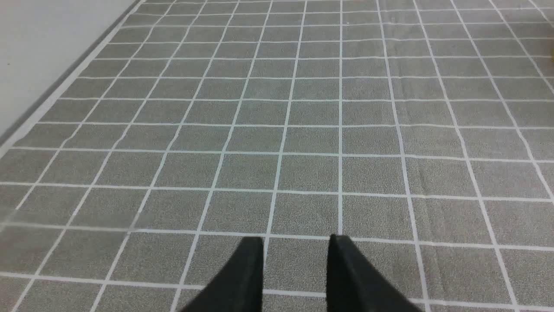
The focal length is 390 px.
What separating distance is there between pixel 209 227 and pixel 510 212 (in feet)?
0.68

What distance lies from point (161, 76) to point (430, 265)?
0.33m

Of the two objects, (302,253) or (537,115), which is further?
(537,115)

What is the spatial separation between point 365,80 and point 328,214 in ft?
0.58

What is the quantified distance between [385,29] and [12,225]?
424 mm

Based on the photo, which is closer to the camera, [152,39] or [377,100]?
[377,100]

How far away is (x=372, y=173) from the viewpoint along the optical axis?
11.85 inches

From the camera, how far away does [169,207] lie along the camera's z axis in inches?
11.36

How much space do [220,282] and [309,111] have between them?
289mm

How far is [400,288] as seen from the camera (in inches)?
9.13

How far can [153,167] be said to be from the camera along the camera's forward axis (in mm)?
322

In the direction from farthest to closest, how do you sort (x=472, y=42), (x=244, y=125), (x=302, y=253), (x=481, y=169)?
(x=472, y=42)
(x=244, y=125)
(x=481, y=169)
(x=302, y=253)

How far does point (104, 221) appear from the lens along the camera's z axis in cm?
28.3

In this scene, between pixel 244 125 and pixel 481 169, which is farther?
pixel 244 125

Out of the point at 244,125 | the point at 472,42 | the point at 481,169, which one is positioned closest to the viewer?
the point at 481,169

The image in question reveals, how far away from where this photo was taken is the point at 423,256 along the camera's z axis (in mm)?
246

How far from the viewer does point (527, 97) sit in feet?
1.17

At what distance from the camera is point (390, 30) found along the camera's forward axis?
471 mm

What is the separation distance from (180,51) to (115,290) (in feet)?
1.00

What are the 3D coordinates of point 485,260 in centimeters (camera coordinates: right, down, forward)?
(12.7, 6.1, 24.2)

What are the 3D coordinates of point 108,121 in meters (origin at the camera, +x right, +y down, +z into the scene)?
(-0.162, -0.037, 0.372)

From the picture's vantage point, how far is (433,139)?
0.32 meters

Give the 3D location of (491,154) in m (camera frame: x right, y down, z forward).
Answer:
(0.166, -0.005, 0.307)
